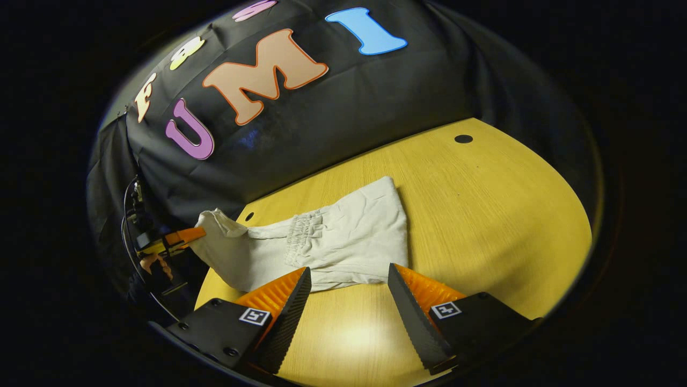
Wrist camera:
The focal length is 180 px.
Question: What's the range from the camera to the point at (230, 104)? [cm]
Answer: Somewhere near 40.1 cm.

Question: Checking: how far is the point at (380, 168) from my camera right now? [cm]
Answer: Approximately 48.6 cm.

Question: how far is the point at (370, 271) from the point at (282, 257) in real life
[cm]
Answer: Roughly 23.2 cm.

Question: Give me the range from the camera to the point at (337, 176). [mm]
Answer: 575 mm.

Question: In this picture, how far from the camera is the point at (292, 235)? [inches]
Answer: The point at (292, 235) sits about 13.9 in away.

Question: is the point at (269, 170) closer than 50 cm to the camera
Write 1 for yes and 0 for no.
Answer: 0

